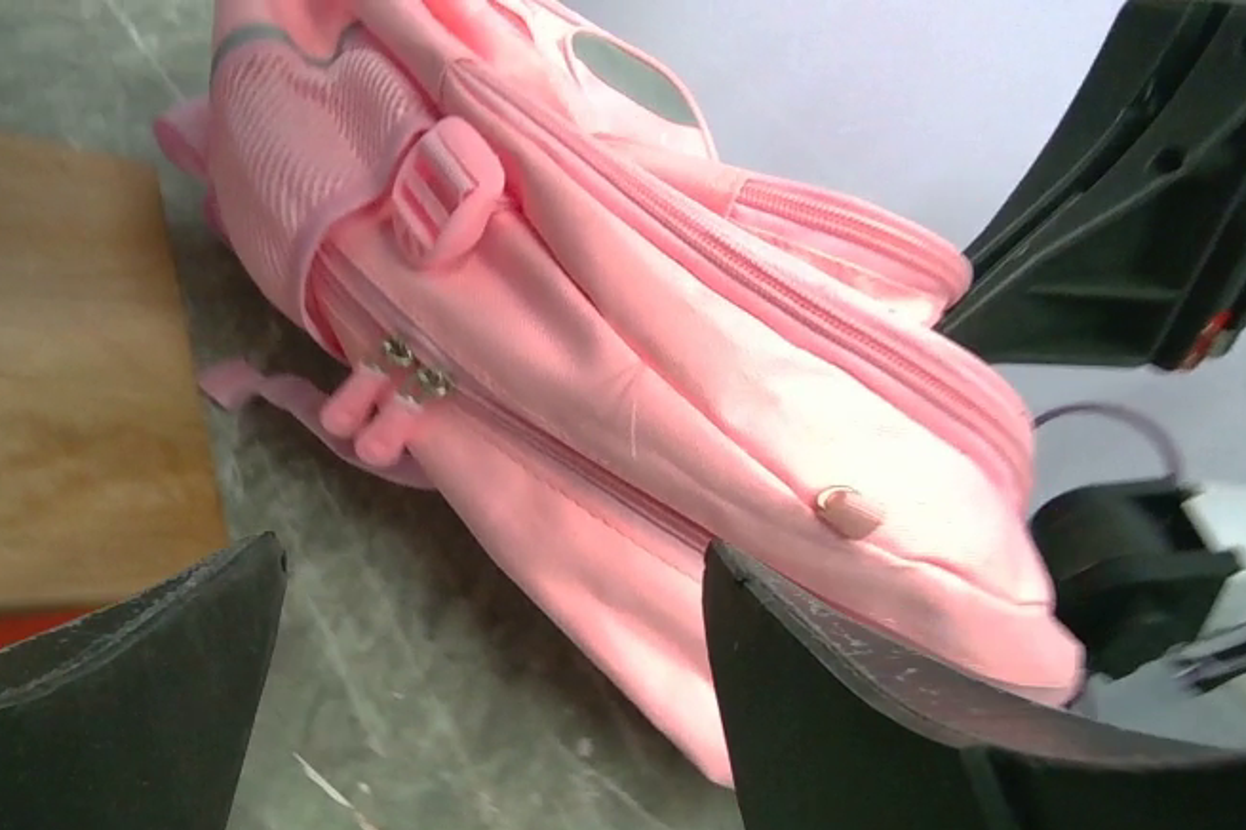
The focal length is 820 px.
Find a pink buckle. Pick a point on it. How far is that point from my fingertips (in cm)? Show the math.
Where the fingertips would meet: at (491, 558), depth ≈ 14.9 cm
Pink buckle: at (451, 172), depth ≈ 23.0 cm
Ahead = object depth - fingertip depth = 23.0 - 14.9 = 8.1 cm
Right of the fingertips ≈ -1.4 cm
Down from the fingertips ≈ -9.9 cm
Straight-line distance = sqrt(ahead^2 + right^2 + down^2) = sqrt(8.1^2 + (-1.4)^2 + (-9.9)^2) = 12.9 cm
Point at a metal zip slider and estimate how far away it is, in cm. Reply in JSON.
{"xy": [350, 408], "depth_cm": 26.6}
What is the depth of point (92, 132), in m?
0.39
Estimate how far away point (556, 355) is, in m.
0.22
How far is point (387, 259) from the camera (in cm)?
24.9
